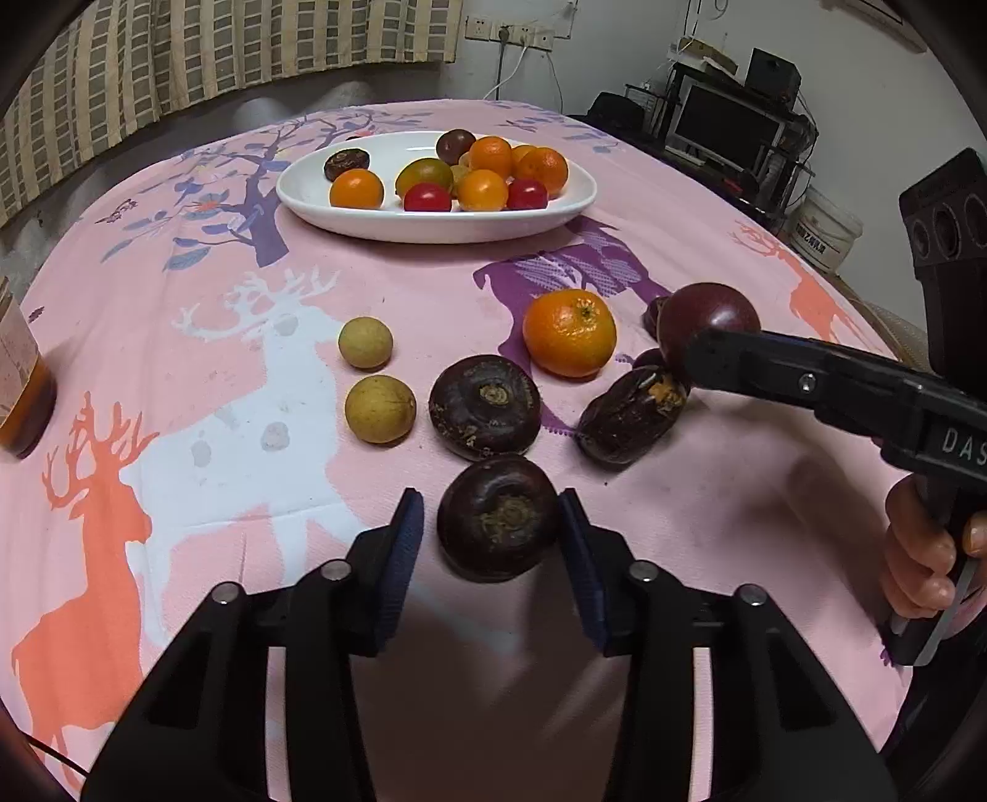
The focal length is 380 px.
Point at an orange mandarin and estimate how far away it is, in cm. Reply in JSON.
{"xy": [570, 333], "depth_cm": 15.4}
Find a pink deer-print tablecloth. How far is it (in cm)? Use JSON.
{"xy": [184, 369], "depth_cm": 14.5}
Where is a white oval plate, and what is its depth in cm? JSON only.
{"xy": [369, 224], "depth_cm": 18.5}
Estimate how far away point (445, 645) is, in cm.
9.9
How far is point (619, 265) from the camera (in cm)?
24.1
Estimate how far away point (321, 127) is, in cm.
39.8
